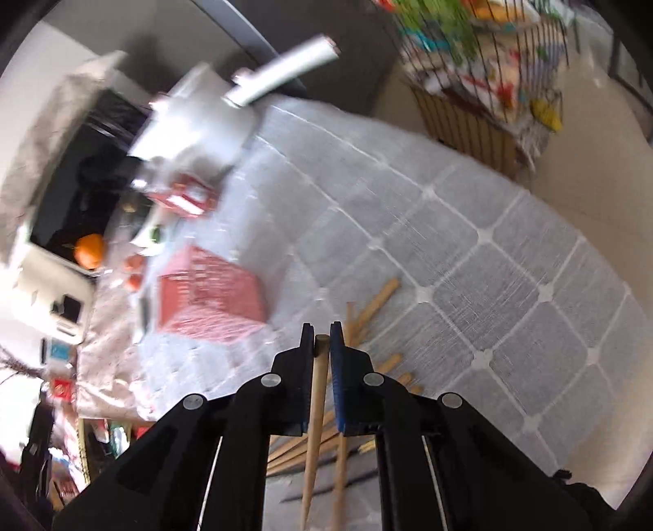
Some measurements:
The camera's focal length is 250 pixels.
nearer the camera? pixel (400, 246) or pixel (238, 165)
pixel (400, 246)

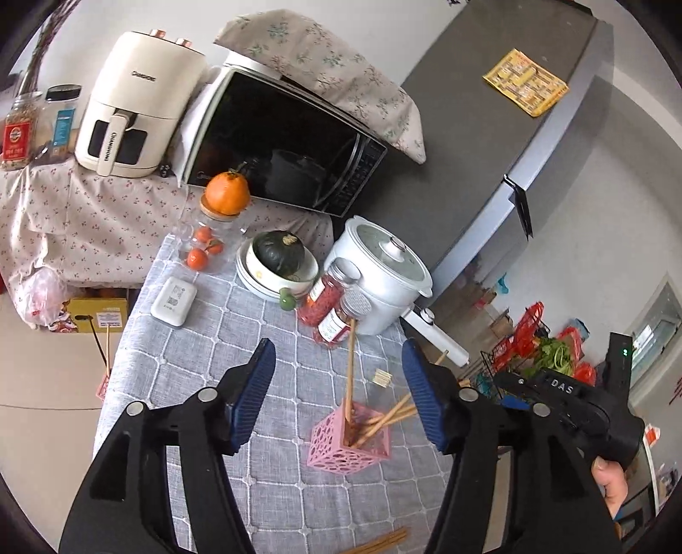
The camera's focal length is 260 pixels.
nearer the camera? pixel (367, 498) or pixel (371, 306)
pixel (367, 498)

